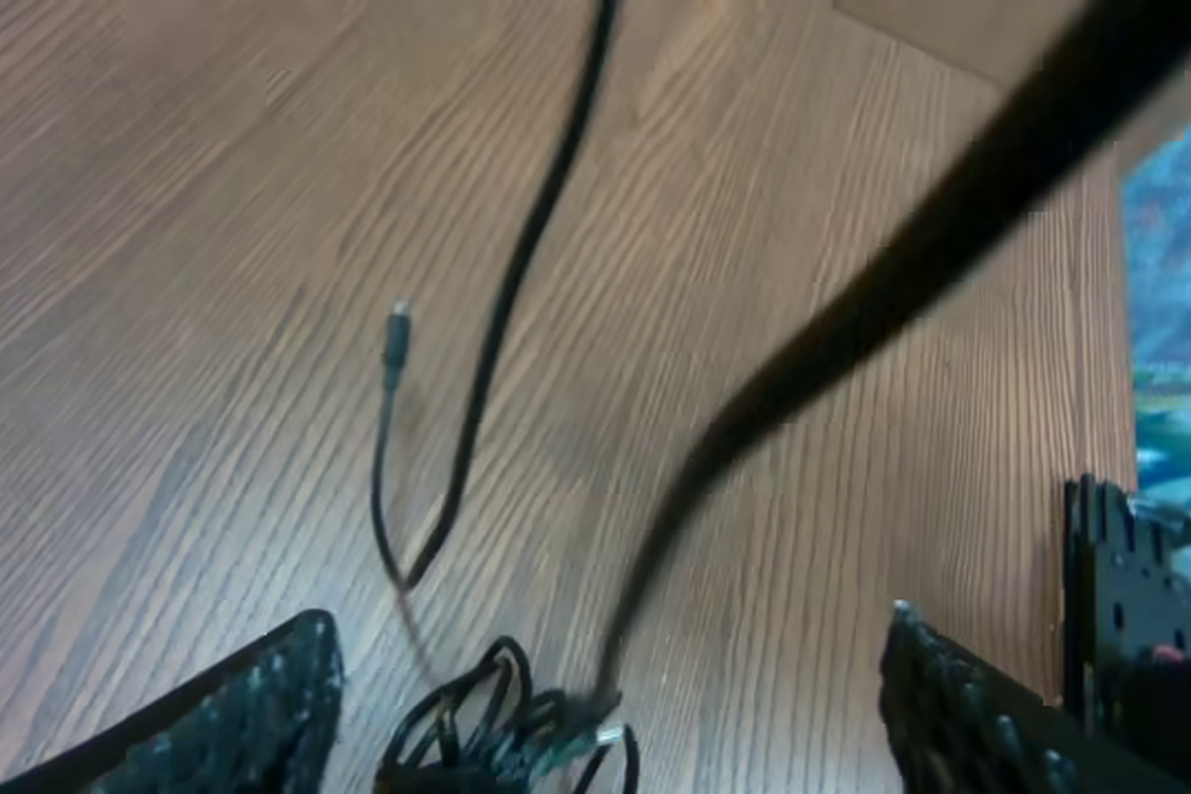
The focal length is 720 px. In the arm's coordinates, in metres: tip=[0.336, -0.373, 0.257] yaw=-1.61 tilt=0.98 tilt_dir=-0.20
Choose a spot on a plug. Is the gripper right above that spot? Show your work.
Plug: at (393, 342)
Where the gripper would land: (474, 746)
Error right in the picture ≈ -0.067 m
Error up in the picture ≈ 0.201 m
Picture right, in the arm's axes = (cos(yaw), sin(yaw)) = (cos(-1.61), sin(-1.61)) = (-0.039, -0.999)
Picture up, in the arm's axes = (-sin(yaw), cos(yaw)) = (0.999, -0.039)
Move = error right * picture right + error up * picture up = -0.067 * (-0.039, -0.999) + 0.201 * (0.999, -0.039) = (0.203, 0.059) m
Target = tip + move = (0.336, -0.373) + (0.203, 0.059) = (0.539, -0.314) m
Distance to move = sqrt(0.203^2 + 0.059^2) = 0.211 m
Lined up (within 0.02 m)? 0.211 >= 0.02, so no
